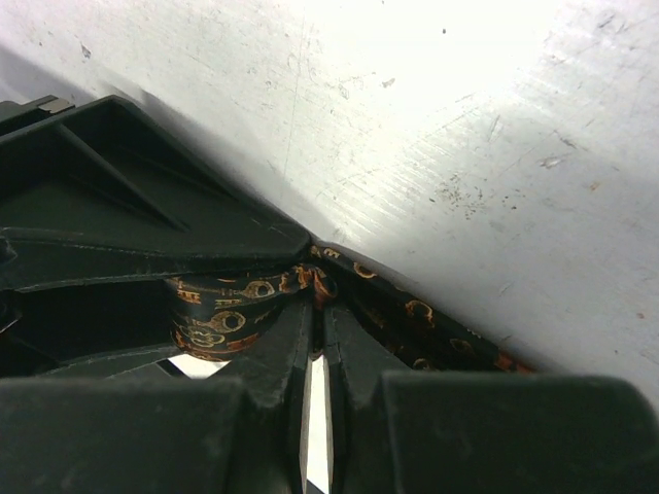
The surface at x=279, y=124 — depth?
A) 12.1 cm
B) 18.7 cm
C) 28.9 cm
A
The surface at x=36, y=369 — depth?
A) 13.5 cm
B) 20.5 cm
A
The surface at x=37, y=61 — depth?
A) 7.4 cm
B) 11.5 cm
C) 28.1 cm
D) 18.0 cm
D
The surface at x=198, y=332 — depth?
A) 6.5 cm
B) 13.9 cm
B
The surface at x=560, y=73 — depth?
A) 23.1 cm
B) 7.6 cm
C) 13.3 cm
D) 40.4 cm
B
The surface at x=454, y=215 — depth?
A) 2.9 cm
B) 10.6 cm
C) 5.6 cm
B
